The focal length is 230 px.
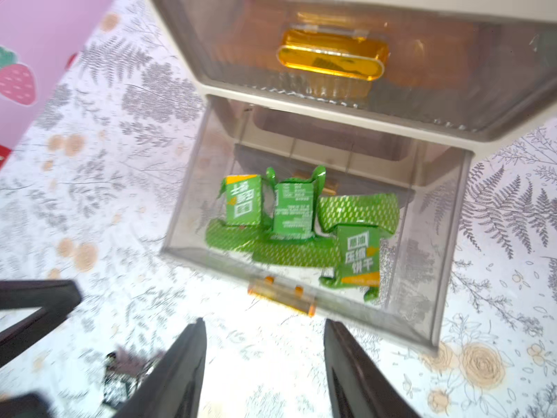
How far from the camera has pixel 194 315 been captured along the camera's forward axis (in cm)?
29.2

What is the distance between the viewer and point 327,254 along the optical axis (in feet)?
0.617

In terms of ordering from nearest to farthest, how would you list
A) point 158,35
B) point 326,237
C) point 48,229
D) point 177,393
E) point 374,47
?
point 177,393
point 374,47
point 326,237
point 48,229
point 158,35

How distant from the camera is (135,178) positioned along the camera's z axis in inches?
13.51

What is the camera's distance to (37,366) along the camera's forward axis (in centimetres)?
29.5

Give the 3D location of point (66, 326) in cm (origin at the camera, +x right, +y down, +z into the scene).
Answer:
(-29.1, 15.0, 30.3)

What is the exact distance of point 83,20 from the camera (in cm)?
43.4

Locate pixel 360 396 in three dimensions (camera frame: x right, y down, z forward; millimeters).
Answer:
(21, 45, 62)

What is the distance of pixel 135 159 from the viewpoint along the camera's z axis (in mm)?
351

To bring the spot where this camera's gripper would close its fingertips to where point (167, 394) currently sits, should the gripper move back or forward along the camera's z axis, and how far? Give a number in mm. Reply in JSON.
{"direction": "back", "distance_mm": 37}

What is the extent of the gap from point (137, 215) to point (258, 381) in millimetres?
260

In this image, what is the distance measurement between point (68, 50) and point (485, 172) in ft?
2.408

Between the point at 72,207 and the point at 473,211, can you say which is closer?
the point at 473,211

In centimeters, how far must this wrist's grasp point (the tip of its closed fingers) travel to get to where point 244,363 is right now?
21.9

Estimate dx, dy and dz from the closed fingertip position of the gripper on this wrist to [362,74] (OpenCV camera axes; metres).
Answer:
(0.045, -0.108, 0.016)

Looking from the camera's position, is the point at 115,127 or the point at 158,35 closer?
the point at 115,127

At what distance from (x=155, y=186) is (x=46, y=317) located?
0.231m

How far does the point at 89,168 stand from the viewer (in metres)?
0.355

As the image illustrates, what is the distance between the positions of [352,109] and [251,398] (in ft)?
0.963

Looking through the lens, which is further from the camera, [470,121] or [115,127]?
[115,127]

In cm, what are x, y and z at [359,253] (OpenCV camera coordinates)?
(6.3, 3.2, 18.8)

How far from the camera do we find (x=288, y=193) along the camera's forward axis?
7.95 inches

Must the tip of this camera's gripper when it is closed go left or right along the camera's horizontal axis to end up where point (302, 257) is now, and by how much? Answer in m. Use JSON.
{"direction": "right", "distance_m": 0.025}

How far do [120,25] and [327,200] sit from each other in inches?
20.21

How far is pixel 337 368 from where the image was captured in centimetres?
7.9

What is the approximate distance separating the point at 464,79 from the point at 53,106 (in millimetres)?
578

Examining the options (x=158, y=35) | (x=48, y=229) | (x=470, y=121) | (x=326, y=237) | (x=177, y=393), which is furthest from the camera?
(x=158, y=35)
